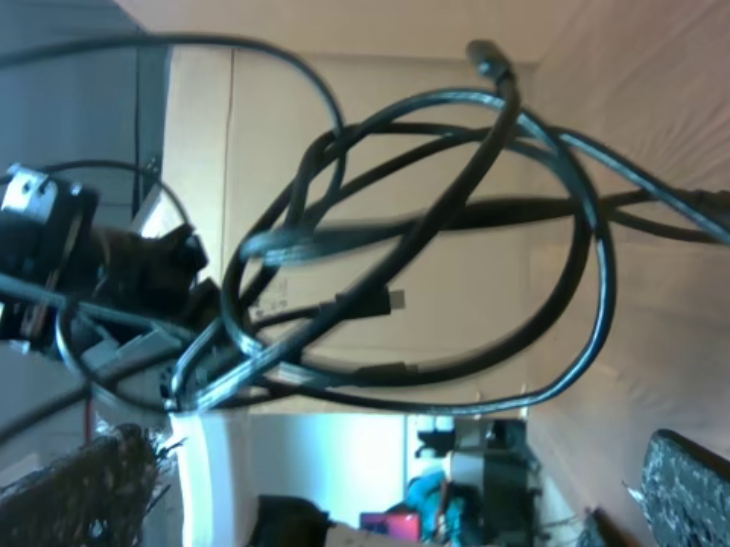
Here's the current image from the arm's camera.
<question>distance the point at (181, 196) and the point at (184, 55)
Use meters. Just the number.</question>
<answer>0.312</answer>
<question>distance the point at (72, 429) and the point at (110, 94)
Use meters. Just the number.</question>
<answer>2.250</answer>
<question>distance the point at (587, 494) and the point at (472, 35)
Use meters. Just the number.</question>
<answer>0.782</answer>
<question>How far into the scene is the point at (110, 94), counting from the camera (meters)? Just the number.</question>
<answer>3.545</answer>
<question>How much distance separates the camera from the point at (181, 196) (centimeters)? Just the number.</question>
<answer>113.5</answer>
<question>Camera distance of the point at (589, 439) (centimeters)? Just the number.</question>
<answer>69.1</answer>
